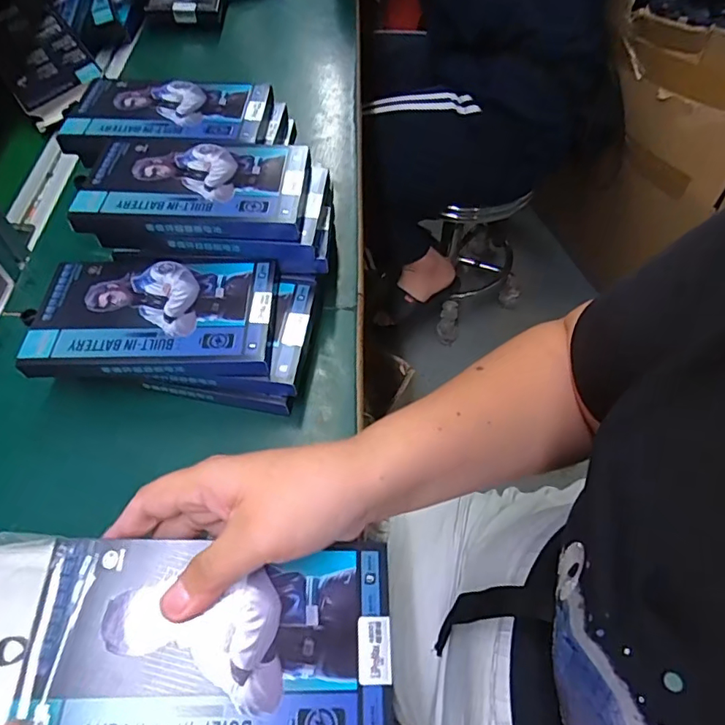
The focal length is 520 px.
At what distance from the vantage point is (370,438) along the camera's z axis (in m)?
0.269

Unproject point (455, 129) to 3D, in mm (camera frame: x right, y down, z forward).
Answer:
(165, -413, 924)

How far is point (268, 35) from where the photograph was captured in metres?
0.748

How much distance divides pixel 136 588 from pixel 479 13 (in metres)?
1.172

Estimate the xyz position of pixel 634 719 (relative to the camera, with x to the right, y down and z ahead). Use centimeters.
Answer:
(9.7, 12.8, 18.6)

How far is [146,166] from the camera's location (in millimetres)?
406

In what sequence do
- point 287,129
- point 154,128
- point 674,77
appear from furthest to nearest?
point 674,77, point 287,129, point 154,128

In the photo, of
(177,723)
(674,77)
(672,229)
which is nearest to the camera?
(177,723)

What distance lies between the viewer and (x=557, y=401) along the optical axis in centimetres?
30.4

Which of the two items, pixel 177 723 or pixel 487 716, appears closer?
pixel 177 723

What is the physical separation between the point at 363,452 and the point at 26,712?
180 mm

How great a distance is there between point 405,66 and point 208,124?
0.845 m

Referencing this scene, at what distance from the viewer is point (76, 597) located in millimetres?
243

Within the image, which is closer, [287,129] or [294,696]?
[294,696]

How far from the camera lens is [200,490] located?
0.812ft

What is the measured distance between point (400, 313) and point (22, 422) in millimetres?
952

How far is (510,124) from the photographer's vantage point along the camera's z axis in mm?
896

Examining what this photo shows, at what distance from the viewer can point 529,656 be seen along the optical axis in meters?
0.306

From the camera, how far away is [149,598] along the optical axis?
249 millimetres

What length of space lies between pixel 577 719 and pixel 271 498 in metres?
0.145

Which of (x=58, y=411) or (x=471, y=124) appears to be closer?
(x=58, y=411)

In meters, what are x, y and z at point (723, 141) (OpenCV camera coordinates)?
(0.633, -0.388, 0.915)

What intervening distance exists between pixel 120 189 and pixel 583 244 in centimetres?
103.7
